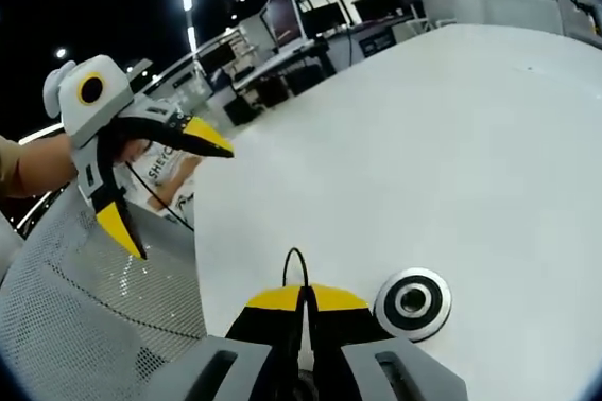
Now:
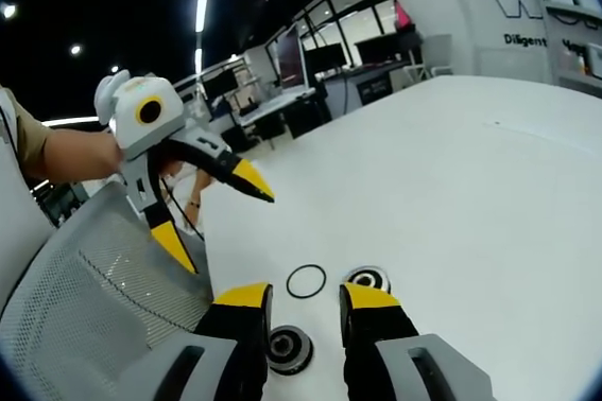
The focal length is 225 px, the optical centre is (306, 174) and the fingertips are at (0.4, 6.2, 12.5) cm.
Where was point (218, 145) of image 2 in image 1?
[167, 110]
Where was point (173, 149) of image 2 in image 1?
[125, 127]
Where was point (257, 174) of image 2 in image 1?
[212, 129]
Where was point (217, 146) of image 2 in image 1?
[166, 111]
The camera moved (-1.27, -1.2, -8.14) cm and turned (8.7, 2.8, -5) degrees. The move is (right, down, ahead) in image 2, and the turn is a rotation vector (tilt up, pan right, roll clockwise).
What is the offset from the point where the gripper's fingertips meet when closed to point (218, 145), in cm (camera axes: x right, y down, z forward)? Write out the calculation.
Same point in image 1: (167, 110)
Lens distortion: too large to triangulate
Depth ≈ 21.2 cm
Right of the camera ≈ -8.8 cm
Down from the camera ≈ -2.9 cm
Offset = (right, down, depth) - fingertips = (-8.8, -2.9, 21.2) - (0.4, 6.2, 12.5) = (-9.2, -9.1, 8.7) cm
Between the fingers? no
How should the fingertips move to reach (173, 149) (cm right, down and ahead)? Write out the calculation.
Same point in image 1: (125, 127)
Lens distortion: too large to triangulate
Depth ≈ 20.5 cm
Right of the camera ≈ -13.9 cm
Down from the camera ≈ -2.6 cm
Offset = (right, down, depth) - fingertips = (-13.9, -2.6, 20.5) - (0.4, 6.2, 12.5) = (-14.3, -8.8, 8.0) cm
Between the fingers? no
